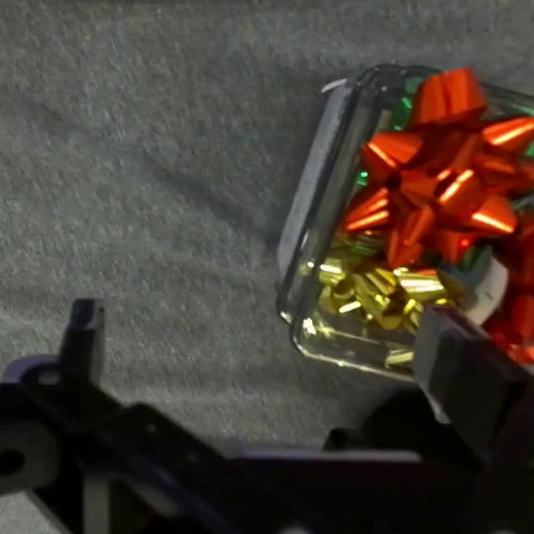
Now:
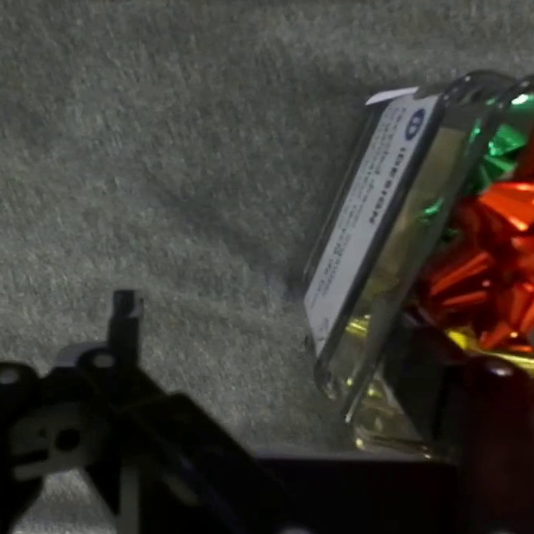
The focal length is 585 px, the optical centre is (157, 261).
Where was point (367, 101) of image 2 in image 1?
[322, 89]
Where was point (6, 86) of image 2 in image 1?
[32, 90]
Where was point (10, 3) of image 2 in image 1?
[33, 25]
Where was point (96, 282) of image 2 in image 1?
[110, 247]
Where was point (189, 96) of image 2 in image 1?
[177, 92]
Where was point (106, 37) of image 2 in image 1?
[109, 48]
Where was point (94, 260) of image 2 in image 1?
[107, 228]
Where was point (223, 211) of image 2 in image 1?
[211, 185]
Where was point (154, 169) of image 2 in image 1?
[152, 152]
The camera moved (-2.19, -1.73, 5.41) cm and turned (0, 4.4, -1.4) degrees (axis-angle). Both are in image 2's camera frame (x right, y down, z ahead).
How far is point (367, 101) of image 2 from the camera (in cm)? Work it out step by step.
Same point in image 1: (322, 89)
Lens distortion: small
Without the rotation = (322, 89) rotated by (0, -4.4, 1.4) degrees = (278, 96)
Disparity in x = 278 - 367 = -89 px
Pixels from centre = 278 - 157 = 121 px
Depth = (focal length * move right - pixels from centre * move ahead) / disparity = (585 * (-2.19) - 121 * 5.41) / (-89) = (-1281.15 - 654.61) / (-89) = -1935.76 / (-89) = 21.8 cm
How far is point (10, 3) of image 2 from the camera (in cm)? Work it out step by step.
Same point in image 1: (33, 25)
Lens distortion: small
Without the rotation = (33, 25) rotated by (0, -4.4, 1.4) degrees = (-9, 17)
Disparity in x = -9 - 10 = -19 px
Pixels from centre = -9 - 157 = -166 px
Depth = (focal length * move right - pixels from centre * move ahead) / disparity = (585 * (-2.19) - (-166) * 5.41) / (-19) = (-1281.15 - (-898.06)) / (-19) = -383.09 / (-19) = 20.2 cm
